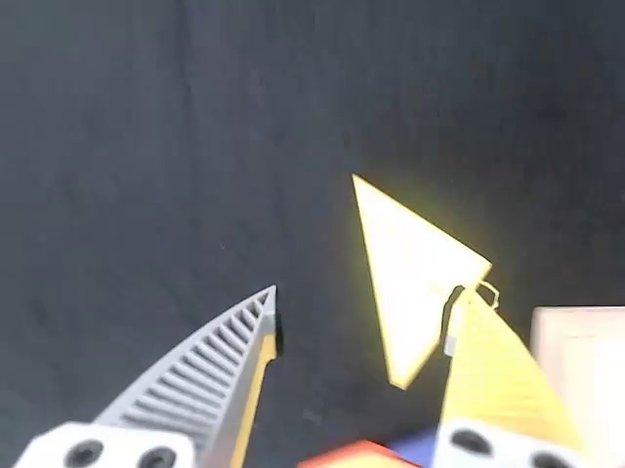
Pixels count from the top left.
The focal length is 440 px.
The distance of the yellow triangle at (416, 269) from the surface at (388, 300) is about 1.9 cm.
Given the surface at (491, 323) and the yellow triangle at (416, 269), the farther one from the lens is the yellow triangle at (416, 269).
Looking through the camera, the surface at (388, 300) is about 19.9 cm away.
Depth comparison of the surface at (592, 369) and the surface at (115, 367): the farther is the surface at (115, 367).
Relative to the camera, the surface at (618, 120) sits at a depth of 18.6 cm.
